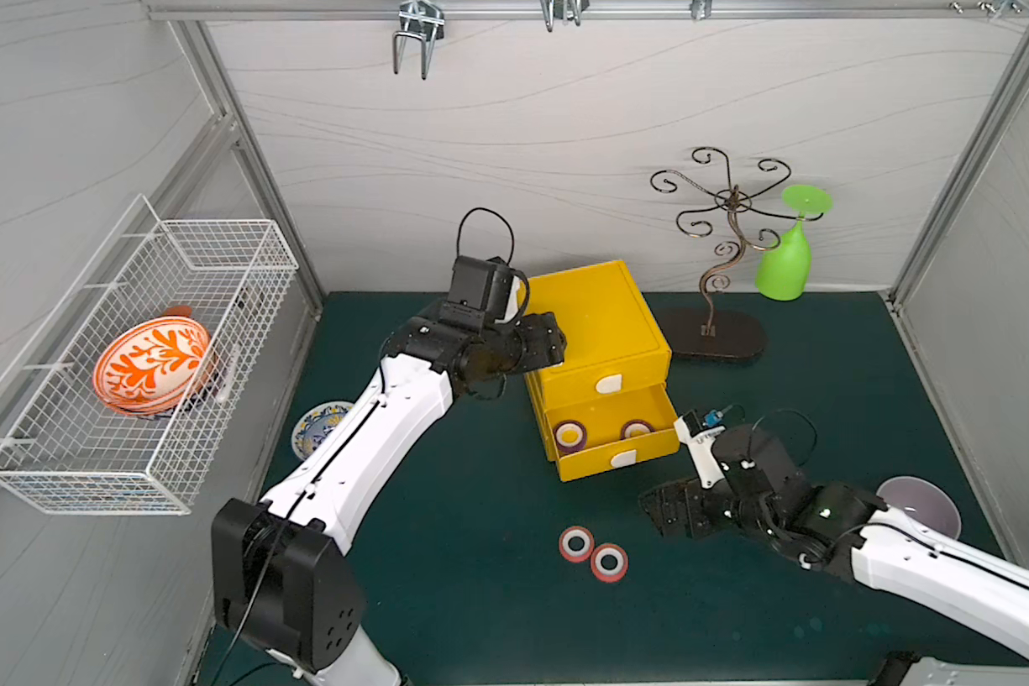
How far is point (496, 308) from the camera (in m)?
0.658
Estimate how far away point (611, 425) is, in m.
0.941
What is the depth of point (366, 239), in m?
1.150
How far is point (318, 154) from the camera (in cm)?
101.5
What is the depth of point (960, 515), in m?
0.871
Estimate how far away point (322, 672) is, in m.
0.465
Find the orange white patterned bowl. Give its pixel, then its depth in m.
(152, 366), 0.683 m
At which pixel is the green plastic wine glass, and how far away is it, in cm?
(782, 270), 97.5 cm
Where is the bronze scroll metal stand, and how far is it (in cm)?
(705, 331), 115.4 cm
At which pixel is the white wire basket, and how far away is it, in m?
(130, 390), 0.657 m
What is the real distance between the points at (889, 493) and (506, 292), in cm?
64.1
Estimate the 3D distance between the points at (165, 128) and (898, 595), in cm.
104.5
